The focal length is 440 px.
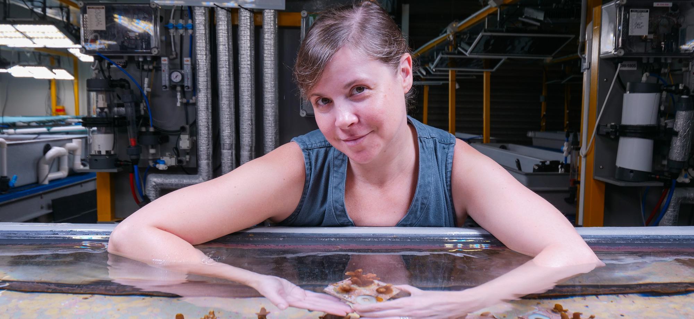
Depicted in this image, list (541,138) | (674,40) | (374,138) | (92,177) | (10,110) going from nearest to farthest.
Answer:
(374,138), (674,40), (92,177), (541,138), (10,110)

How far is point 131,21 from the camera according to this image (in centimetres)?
300

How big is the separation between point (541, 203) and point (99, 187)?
324 cm

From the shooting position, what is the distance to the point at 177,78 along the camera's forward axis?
3139 mm

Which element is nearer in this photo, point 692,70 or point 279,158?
point 279,158

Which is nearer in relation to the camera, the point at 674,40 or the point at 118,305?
the point at 118,305

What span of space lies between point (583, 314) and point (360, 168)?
0.71 meters

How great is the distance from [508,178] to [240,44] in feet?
7.32

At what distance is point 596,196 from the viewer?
2920 millimetres

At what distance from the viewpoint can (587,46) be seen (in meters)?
2.94

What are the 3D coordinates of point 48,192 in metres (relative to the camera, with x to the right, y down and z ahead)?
(-2.69, 0.30, 3.96)

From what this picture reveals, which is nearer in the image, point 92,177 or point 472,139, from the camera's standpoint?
point 92,177

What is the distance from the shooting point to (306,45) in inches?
43.4

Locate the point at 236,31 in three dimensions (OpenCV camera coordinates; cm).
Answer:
(-79, -92, 315)

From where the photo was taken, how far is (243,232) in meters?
1.16

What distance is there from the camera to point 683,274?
913 mm

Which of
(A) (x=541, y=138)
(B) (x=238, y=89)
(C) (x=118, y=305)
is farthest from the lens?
(A) (x=541, y=138)

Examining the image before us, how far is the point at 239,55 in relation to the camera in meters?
2.95

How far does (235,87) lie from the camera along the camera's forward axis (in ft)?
10.6

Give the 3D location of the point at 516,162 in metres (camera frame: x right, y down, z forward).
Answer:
(1.45, 0.03, 3.76)

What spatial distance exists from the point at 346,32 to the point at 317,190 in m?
0.48

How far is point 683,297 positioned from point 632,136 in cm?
220

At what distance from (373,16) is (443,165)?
1.58ft
